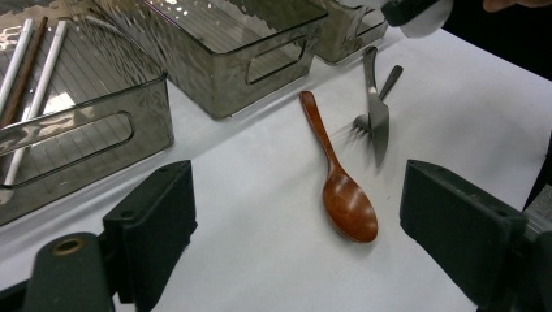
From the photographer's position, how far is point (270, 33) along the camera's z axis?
377 millimetres

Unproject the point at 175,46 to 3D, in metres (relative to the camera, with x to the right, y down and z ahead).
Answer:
(-0.094, -0.103, 0.263)

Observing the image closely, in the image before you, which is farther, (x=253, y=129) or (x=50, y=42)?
(x=50, y=42)

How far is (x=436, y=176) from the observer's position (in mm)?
82

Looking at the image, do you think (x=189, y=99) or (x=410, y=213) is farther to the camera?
(x=189, y=99)

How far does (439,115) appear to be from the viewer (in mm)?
349

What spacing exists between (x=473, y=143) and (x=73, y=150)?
0.409 m

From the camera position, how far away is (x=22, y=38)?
0.306 metres

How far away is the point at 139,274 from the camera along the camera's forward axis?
0.065 m

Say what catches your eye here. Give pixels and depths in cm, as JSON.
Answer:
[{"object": "wooden spoon", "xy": [341, 189], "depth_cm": 23.6}]

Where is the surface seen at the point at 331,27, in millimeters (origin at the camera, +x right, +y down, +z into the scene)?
(68, -159, 347)

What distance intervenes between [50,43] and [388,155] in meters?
0.390

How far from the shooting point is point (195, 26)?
381mm

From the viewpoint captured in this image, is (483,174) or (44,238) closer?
(44,238)

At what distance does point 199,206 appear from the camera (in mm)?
225

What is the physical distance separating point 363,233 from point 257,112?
0.162 m

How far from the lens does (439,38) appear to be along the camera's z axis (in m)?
0.478

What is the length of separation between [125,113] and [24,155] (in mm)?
105
